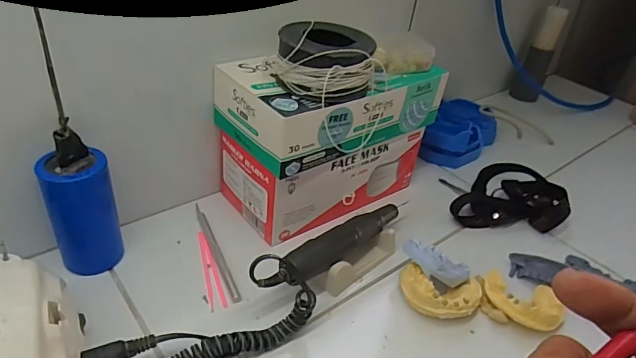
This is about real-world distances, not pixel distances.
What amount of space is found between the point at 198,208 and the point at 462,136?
1.067 ft

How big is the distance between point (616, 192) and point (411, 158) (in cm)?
48.0

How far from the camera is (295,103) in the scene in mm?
366

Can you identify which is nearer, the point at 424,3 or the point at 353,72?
the point at 353,72

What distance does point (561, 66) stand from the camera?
87.8 centimetres

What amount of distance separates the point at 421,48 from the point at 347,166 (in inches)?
5.62

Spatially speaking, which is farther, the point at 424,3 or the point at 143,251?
the point at 424,3

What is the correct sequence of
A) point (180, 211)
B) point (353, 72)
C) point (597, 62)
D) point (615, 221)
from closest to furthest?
point (353, 72), point (180, 211), point (615, 221), point (597, 62)

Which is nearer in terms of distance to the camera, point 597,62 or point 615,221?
point 615,221

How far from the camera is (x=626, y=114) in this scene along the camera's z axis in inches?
29.85

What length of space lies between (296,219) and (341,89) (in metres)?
0.135

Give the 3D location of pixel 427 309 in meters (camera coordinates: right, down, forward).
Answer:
(0.090, 0.108, 0.370)

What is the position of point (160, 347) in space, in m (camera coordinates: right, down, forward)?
(-0.119, 0.127, 0.338)

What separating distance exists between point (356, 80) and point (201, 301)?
8.86 inches

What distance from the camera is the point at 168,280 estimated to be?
1.275 feet

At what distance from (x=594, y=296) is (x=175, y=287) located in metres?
0.315

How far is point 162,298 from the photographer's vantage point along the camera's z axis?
374 mm

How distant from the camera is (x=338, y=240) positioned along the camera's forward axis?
386 mm

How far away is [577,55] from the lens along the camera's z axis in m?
0.880

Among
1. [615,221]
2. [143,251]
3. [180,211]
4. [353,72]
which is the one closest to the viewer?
[353,72]

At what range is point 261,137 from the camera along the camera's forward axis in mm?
372

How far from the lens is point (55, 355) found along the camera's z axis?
0.262 metres

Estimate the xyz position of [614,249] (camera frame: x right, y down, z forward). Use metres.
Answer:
(0.505, 0.120, 0.763)
